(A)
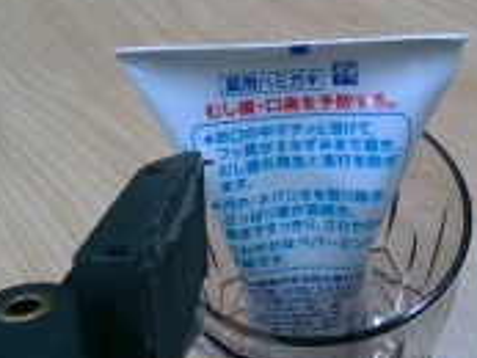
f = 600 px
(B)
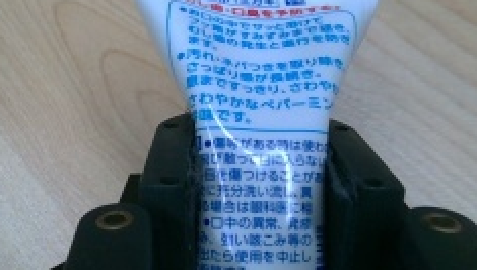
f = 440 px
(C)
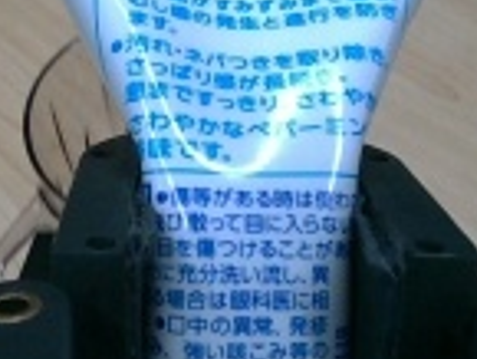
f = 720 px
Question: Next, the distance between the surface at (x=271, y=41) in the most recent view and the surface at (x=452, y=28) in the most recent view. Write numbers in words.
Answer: Twenty-nine centimetres.

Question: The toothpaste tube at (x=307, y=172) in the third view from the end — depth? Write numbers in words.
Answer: Twelve centimetres.

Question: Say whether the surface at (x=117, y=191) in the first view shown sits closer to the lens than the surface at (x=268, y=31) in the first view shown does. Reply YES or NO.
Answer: YES.

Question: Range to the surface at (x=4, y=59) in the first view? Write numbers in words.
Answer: Thirty-eight centimetres.

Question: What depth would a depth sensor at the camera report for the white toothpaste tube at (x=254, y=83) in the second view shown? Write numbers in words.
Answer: Nine centimetres.

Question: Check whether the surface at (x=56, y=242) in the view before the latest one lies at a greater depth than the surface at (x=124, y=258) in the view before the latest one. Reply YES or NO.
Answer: YES.

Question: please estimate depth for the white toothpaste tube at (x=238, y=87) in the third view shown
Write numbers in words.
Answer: Nine centimetres.

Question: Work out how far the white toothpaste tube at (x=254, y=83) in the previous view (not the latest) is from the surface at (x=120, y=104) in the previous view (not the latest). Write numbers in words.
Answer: Eight centimetres.

